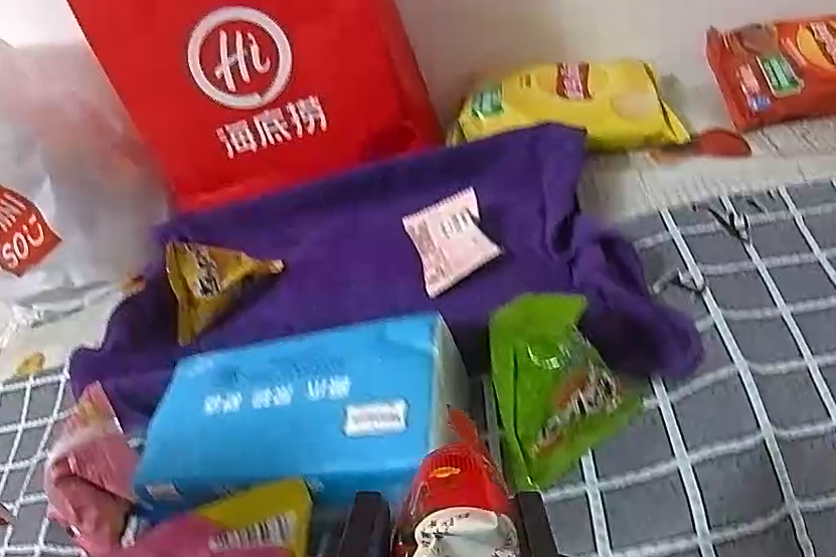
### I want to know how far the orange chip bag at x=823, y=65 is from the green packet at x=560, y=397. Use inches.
16.4 in

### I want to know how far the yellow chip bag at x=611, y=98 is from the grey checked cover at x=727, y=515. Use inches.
13.7 in

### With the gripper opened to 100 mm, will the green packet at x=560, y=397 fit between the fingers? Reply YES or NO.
YES

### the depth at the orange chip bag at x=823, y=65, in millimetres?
421 mm

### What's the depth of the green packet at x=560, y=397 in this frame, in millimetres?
259 mm

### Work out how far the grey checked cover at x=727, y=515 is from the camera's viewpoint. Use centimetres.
23.6 cm

